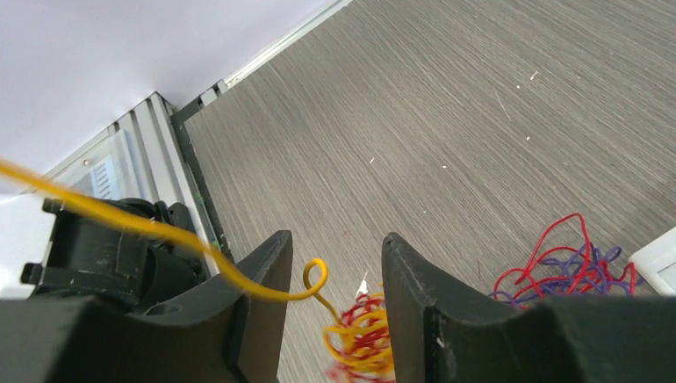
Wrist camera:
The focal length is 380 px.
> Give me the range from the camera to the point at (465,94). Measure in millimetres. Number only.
362
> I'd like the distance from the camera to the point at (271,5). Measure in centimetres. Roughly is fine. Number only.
54
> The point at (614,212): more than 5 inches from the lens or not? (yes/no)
Yes
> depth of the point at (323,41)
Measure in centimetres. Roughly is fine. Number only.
47
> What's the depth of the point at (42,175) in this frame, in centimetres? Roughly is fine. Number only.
56
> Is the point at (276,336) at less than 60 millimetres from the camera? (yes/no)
No
